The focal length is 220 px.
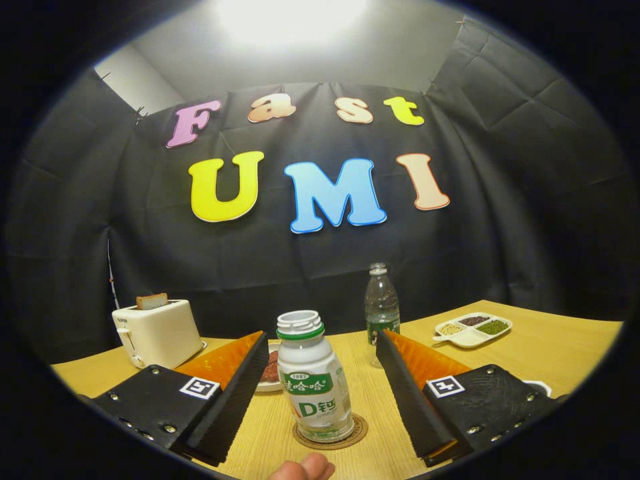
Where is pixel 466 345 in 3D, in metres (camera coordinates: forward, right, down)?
(0.302, 0.280, 0.230)

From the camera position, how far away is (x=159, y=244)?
2.232 feet

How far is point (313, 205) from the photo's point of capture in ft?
2.520

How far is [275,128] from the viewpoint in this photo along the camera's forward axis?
32.62 inches

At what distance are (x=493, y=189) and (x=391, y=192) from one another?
465mm

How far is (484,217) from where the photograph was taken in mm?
719

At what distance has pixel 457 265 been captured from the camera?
754 millimetres

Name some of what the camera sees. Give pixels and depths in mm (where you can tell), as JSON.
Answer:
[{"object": "small plate", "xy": [269, 373], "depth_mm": 304}, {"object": "water bottle", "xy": [381, 308]}, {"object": "divided dish", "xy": [473, 329], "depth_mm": 357}, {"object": "coaster", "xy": [357, 432]}, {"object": "desk", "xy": [533, 350]}, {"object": "toaster", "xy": [159, 331], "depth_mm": 303}]

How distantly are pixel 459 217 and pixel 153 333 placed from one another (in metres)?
1.078

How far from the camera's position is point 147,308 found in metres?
0.342

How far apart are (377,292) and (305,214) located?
487 millimetres

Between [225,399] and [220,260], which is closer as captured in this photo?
[225,399]

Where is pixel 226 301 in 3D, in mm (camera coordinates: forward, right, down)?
(680, -325, 237)

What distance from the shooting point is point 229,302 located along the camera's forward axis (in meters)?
0.680

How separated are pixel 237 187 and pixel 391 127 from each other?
759 millimetres

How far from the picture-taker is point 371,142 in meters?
0.840

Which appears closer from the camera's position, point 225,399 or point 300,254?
point 225,399

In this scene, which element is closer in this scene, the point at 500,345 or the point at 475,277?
the point at 500,345
